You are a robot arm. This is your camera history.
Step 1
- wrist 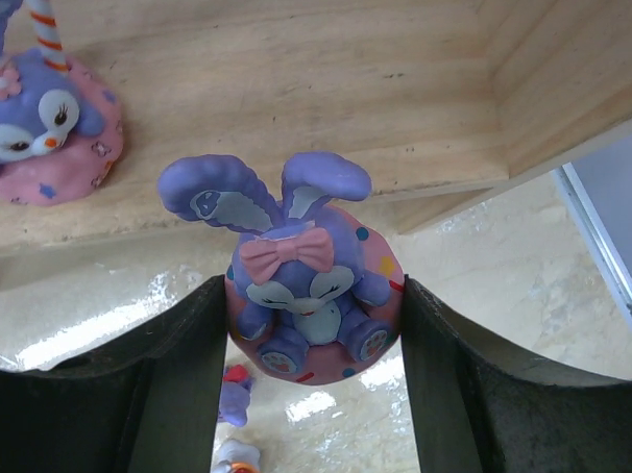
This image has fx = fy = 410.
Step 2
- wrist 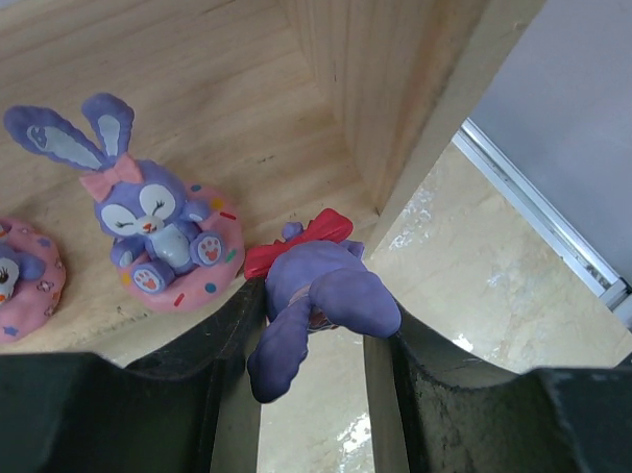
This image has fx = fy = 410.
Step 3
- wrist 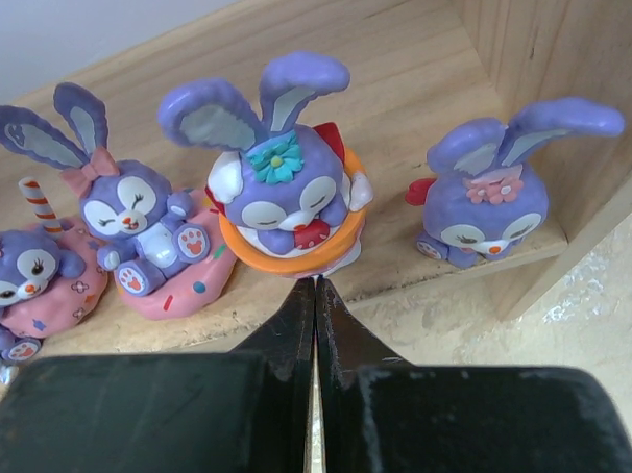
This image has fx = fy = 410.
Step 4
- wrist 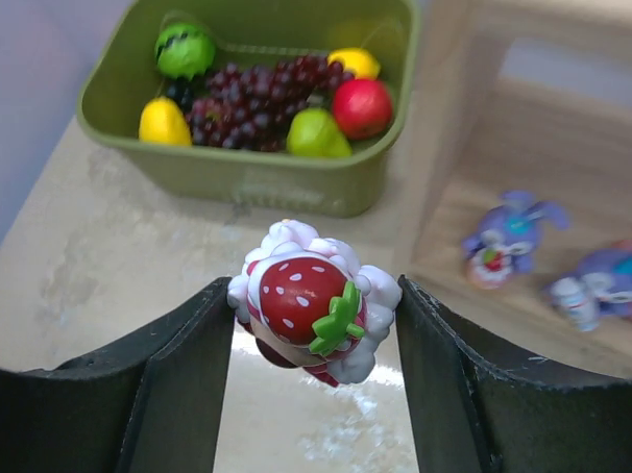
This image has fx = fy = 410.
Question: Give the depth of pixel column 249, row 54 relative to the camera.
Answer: About 631mm

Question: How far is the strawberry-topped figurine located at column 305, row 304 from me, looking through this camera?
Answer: About 113mm

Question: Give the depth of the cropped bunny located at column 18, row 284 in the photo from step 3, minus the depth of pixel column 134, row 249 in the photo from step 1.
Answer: -211mm

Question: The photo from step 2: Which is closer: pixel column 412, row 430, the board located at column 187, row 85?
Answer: Pixel column 412, row 430

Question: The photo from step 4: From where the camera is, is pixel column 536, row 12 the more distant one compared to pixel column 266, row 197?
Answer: No

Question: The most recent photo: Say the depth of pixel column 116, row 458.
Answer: About 61mm

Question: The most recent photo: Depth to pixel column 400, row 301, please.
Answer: About 133mm

